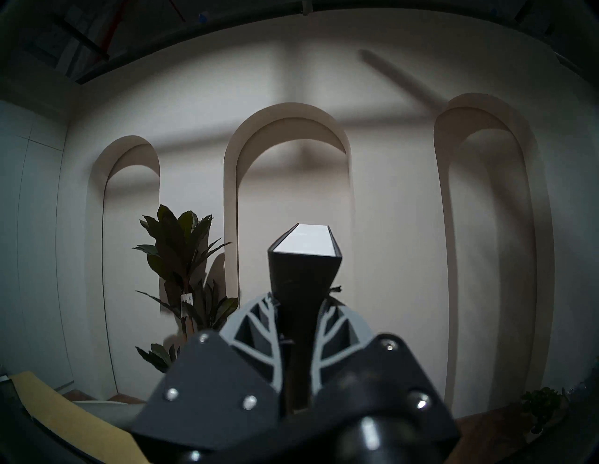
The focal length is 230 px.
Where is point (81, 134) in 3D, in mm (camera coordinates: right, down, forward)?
(-1945, -895, 1668)

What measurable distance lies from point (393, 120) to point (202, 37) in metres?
1.624

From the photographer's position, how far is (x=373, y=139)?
1298 mm

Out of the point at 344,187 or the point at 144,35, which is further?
the point at 144,35

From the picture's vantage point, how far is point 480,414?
122.5 cm

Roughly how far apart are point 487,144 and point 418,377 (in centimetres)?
194.2

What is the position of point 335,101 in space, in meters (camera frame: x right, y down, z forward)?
(0.241, -0.818, 1.349)

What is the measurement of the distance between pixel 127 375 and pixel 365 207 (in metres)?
2.328

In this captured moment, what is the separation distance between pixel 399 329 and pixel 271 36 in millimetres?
2106

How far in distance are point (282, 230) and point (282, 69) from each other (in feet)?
3.554

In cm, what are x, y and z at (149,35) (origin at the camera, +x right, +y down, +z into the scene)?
(-236.5, -317.5, 287.2)

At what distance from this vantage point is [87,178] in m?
1.606

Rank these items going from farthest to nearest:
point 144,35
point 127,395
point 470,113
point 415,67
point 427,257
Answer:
point 144,35
point 127,395
point 470,113
point 415,67
point 427,257

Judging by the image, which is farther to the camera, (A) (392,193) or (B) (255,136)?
(B) (255,136)

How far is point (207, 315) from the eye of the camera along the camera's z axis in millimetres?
1308

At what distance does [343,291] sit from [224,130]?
4.280ft

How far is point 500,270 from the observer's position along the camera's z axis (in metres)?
1.299

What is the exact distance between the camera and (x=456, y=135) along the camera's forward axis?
140.0 centimetres

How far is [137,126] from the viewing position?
1564 mm

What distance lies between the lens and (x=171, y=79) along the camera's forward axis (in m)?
1.553

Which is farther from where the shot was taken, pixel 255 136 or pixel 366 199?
pixel 255 136

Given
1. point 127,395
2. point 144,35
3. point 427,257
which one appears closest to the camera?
point 427,257

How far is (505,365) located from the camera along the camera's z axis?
1.234 meters
